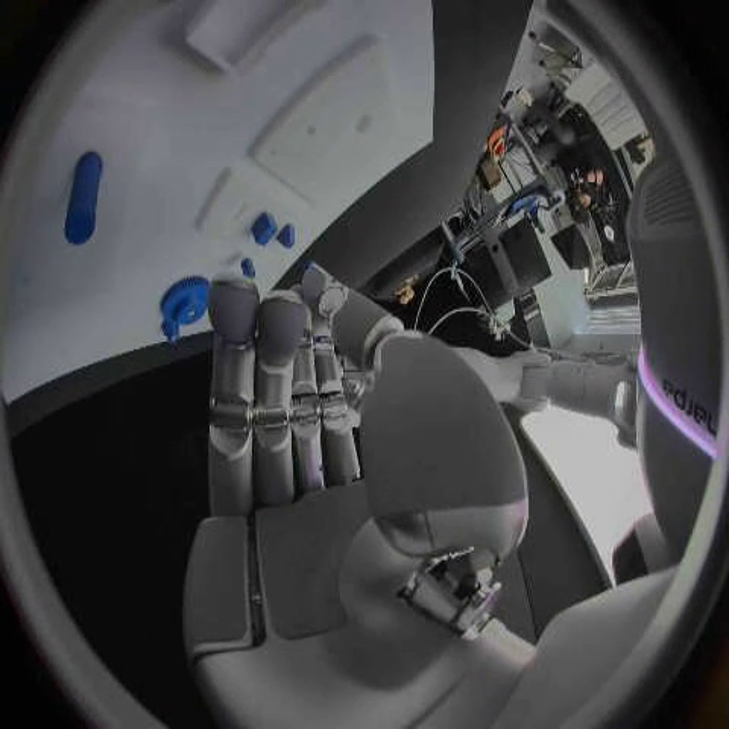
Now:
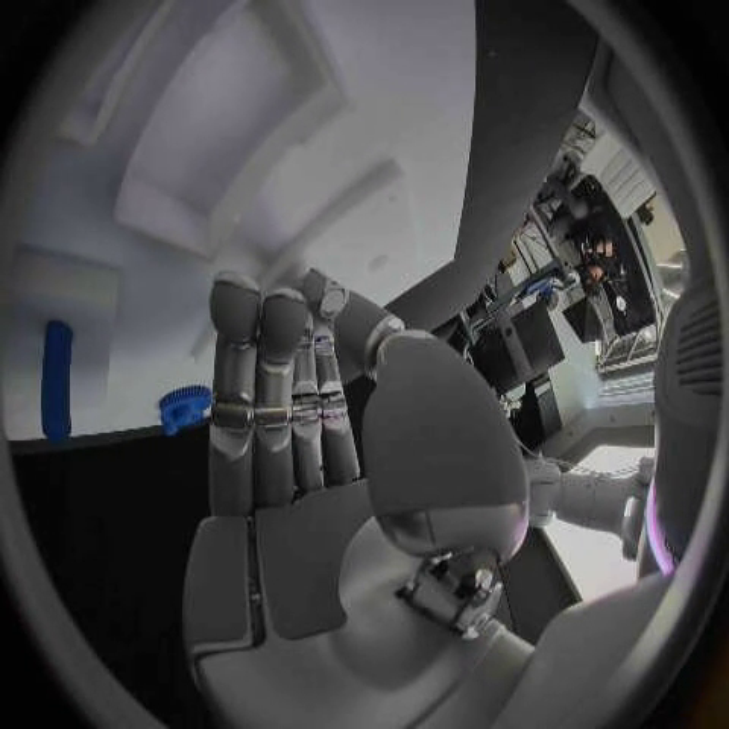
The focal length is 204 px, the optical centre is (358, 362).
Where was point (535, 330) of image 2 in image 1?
[522, 250]
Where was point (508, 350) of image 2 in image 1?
[495, 266]
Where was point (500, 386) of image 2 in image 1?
[489, 303]
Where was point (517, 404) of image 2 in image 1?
[506, 327]
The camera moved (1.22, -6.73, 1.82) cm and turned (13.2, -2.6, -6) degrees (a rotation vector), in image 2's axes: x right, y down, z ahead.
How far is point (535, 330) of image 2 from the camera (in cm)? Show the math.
Match in image 1: (522, 250)
Lens distortion: too large to triangulate
Estimated depth ≈ 83.9 cm
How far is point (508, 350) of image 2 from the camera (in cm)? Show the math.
Match in image 1: (495, 266)
Lens distortion: too large to triangulate
Estimated depth ≈ 94.7 cm
